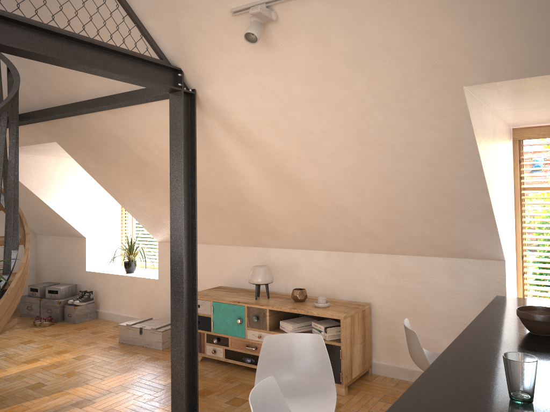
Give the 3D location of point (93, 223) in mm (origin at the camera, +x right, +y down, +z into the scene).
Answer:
(-2587, 545, 6792)

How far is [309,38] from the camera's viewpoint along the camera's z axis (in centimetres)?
274

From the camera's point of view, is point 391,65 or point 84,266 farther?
point 84,266

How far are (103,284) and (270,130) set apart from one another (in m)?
4.13

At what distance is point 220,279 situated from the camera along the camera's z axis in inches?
209

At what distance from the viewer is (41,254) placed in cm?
729

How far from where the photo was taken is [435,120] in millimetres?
2880

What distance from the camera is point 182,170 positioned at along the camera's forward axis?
3302 mm

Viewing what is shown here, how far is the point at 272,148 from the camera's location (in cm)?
365

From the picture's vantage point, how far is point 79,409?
11.9 ft

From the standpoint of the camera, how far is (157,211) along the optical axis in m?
5.21

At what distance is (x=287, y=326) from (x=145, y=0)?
284cm

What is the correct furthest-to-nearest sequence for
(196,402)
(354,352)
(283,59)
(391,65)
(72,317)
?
(72,317)
(354,352)
(196,402)
(283,59)
(391,65)

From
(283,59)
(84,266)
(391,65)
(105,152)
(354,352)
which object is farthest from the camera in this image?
(84,266)

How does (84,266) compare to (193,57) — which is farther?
(84,266)

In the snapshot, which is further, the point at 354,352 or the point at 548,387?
the point at 354,352

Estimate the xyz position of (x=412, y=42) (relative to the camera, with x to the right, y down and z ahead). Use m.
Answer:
(0.73, -0.76, 2.53)

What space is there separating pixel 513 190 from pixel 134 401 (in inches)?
144

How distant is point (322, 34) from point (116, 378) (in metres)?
3.46

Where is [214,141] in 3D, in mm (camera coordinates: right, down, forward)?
(-488, -355, 3844)

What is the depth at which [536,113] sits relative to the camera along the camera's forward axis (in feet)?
11.5

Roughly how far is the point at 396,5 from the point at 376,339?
2996mm

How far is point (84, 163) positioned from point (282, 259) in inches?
90.1
